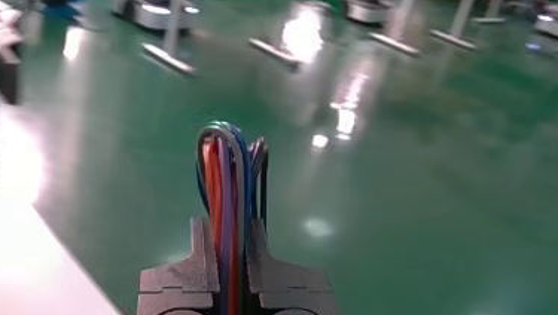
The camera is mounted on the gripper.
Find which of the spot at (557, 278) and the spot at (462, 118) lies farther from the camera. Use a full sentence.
Given the spot at (557, 278) and the spot at (462, 118), the farther one from the lens is the spot at (462, 118).
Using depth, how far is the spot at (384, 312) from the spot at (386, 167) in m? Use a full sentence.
Taking depth into account, the spot at (384, 312) and the spot at (386, 167) are 1.23 metres apart.
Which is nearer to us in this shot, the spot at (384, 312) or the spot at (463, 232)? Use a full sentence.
Checking the spot at (384, 312) against the spot at (463, 232), the one with less depth is the spot at (384, 312).
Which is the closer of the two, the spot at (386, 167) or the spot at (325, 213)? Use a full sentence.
The nearer to the camera, of the spot at (386, 167) and the spot at (325, 213), is the spot at (325, 213).
